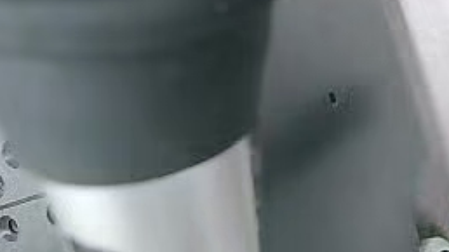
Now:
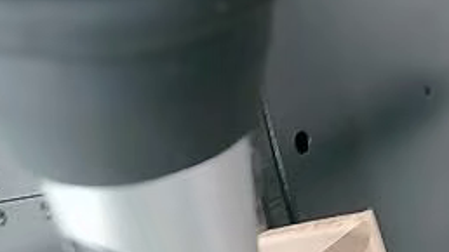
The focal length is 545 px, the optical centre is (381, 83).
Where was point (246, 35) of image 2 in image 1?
on the gripper
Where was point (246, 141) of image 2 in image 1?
on the gripper
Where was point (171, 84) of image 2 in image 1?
on the gripper
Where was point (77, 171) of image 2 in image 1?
on the gripper
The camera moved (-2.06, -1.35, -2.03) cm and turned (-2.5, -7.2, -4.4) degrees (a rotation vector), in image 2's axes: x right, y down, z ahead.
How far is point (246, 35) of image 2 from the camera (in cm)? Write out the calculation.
Match in image 1: it moves with the camera, so can't triangulate
Depth by eye ≈ 6.4 cm
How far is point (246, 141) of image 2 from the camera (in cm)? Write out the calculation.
Match in image 1: it moves with the camera, so can't triangulate
Depth by eye ≈ 7.1 cm
